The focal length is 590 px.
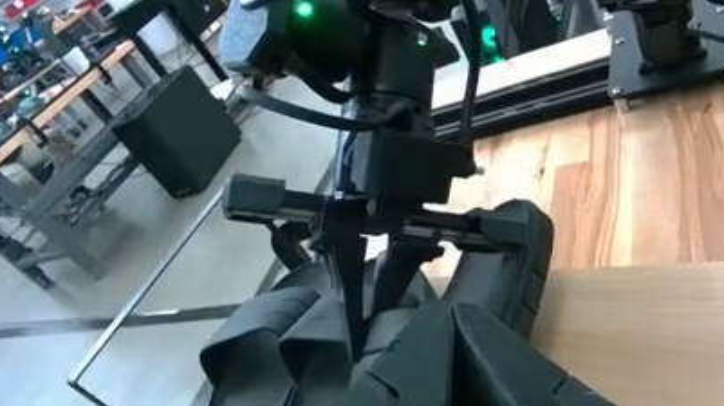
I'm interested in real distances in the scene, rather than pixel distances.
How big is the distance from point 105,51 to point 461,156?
4.115 meters

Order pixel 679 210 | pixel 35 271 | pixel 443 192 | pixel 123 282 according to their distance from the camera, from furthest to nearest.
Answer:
pixel 35 271 → pixel 123 282 → pixel 679 210 → pixel 443 192

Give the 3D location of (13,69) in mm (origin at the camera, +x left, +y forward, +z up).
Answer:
(2082, 3680, 797)

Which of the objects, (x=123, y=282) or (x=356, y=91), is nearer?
(x=356, y=91)

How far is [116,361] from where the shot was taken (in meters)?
2.709

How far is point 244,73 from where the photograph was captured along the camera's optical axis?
0.319 metres

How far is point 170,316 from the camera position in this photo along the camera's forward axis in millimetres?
2750

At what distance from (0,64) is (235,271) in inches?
84.36

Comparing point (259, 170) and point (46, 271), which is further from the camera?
point (46, 271)

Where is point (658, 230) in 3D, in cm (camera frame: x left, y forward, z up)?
(-24.3, 46.2, -2.2)

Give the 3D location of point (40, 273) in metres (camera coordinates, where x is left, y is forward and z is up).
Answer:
(2.102, 3.961, -0.467)

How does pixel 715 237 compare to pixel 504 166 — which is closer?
pixel 715 237

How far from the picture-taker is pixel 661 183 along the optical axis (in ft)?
1.638

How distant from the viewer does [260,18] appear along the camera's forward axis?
0.305 meters

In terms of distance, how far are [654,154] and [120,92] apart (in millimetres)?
4099

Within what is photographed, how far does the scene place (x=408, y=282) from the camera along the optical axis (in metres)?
0.357

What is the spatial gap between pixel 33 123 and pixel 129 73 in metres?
0.893

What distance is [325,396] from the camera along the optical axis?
1.333ft

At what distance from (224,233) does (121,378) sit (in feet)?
2.887

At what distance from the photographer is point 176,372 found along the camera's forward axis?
2.393 meters

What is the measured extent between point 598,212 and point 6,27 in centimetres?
412.3

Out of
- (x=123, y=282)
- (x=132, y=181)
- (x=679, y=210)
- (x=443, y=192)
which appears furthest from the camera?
(x=132, y=181)

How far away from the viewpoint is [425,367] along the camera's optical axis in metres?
0.076
